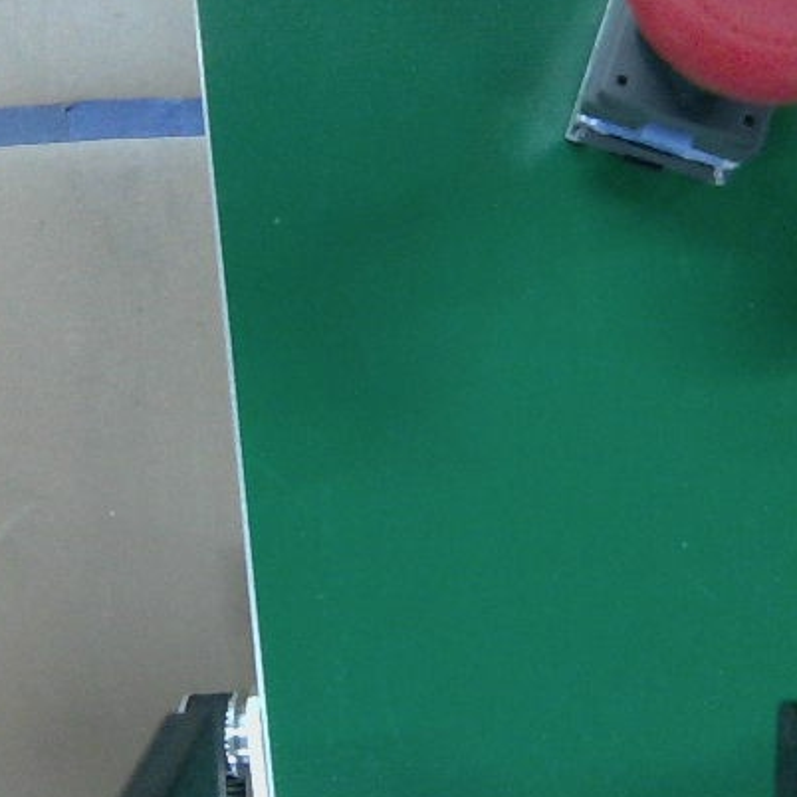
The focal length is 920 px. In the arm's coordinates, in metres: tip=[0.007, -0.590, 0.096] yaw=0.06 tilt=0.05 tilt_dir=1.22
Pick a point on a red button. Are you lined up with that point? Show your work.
Red button: pixel (768, 8)
Going straight down, the gripper lands at: (478, 667)
Error right in the picture ≈ 0.036 m
Error up in the picture ≈ 0.109 m
Picture right, in the arm's axes = (cos(yaw), sin(yaw)) = (cos(0.06), sin(0.06)) = (0.998, 0.060)
Picture up, in the arm's axes = (-sin(yaw), cos(yaw)) = (-0.060, 0.998)
Move = error right × picture right + error up × picture up = 0.036 × (0.998, 0.060) + 0.109 × (-0.060, 0.998) = (0.029, 0.111) m
Goal = tip + move = (0.007, -0.590) + (0.029, 0.111) = (0.036, -0.479) m
Length of the move = √(0.029² + 0.111²) = 0.115 m
Lined up (within 0.02 m)? 0.115 ≥ 0.02, so no
